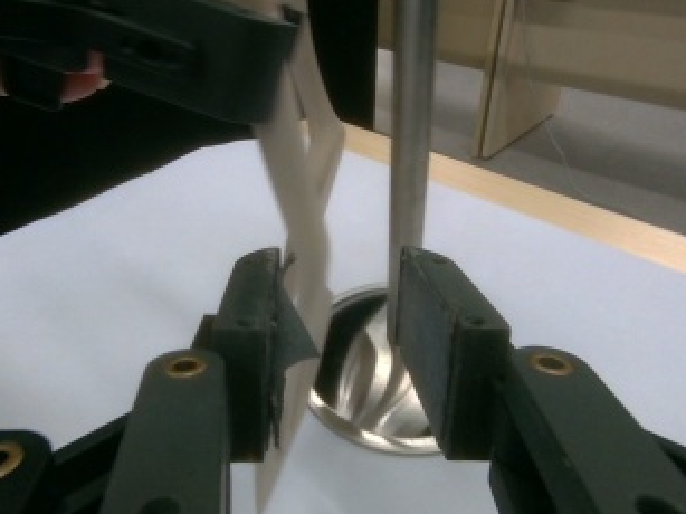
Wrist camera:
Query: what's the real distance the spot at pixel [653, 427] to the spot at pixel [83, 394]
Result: 35.6cm
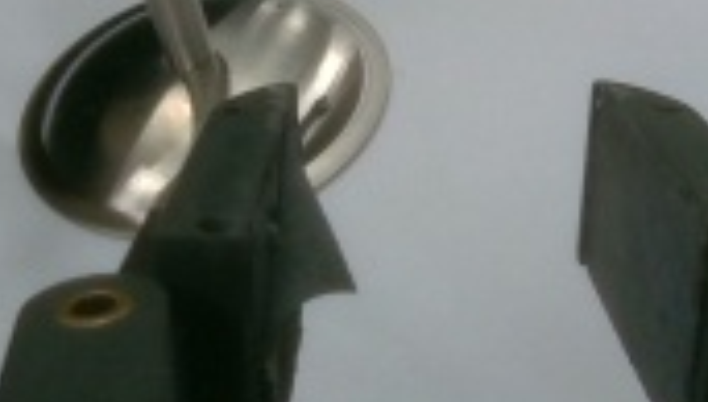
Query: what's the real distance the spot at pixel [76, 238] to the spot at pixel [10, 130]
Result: 7.0cm
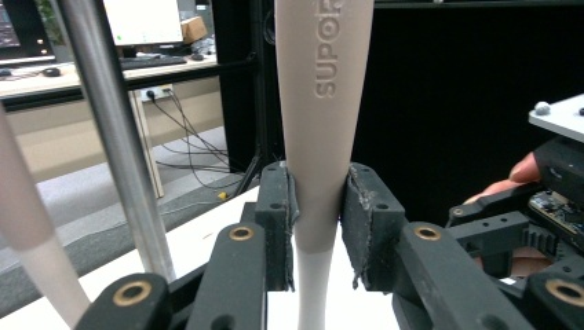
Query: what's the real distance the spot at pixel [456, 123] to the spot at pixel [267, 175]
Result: 109.2cm
